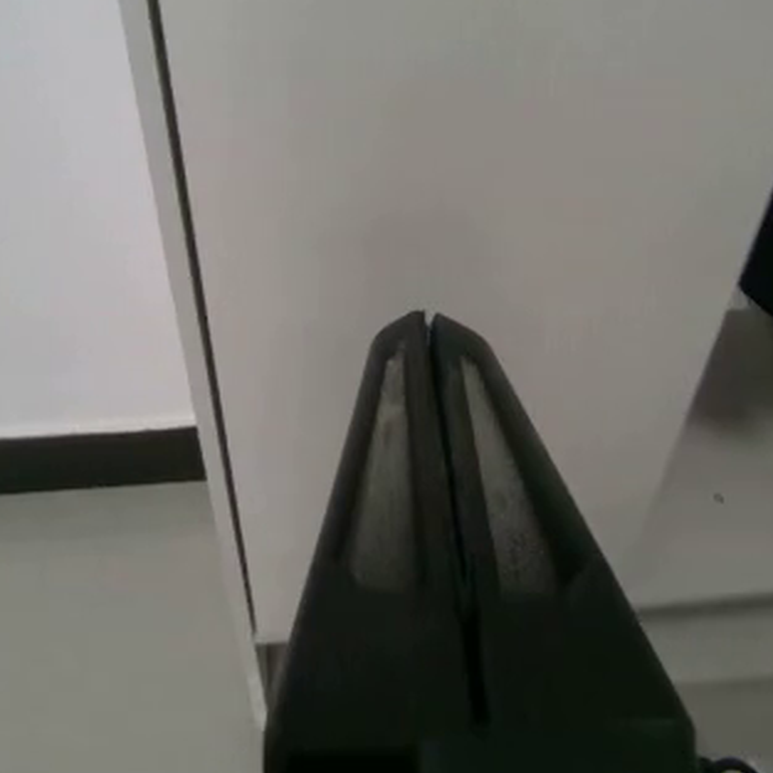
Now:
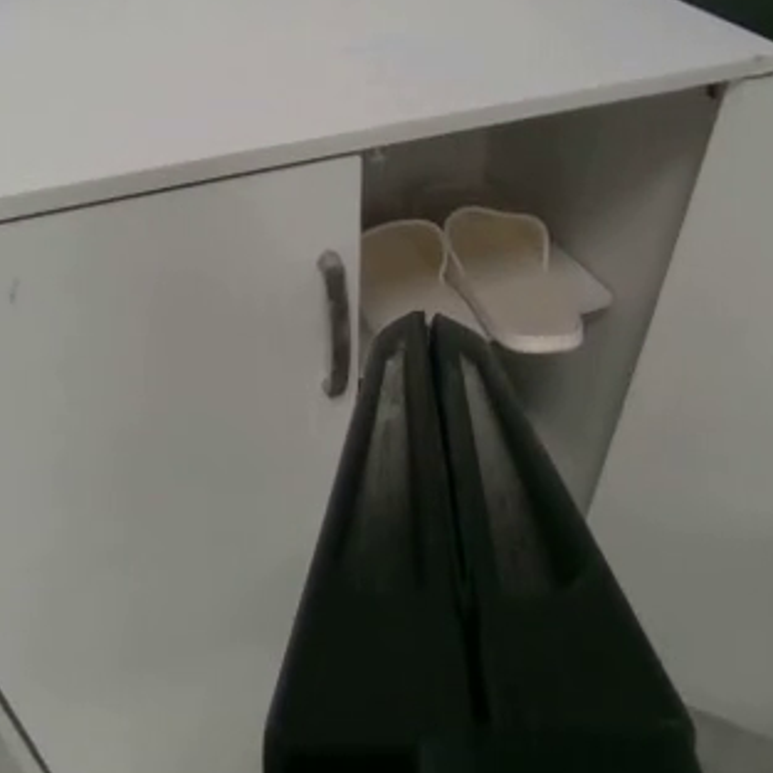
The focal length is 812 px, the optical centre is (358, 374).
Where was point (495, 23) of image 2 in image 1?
out of view
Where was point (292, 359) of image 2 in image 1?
out of view
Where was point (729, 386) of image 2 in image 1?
out of view
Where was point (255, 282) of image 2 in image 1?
out of view
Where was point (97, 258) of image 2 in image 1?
out of view
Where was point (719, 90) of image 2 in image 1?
out of view
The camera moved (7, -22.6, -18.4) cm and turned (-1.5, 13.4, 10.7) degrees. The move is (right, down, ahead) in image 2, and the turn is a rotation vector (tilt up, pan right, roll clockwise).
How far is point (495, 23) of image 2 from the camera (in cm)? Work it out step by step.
Same point in image 1: out of view, so can't triangulate
Depth by eye ≈ 42.0 cm
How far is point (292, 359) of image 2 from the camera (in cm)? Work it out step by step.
Same point in image 1: out of view, so can't triangulate
Depth by eye ≈ 38.3 cm
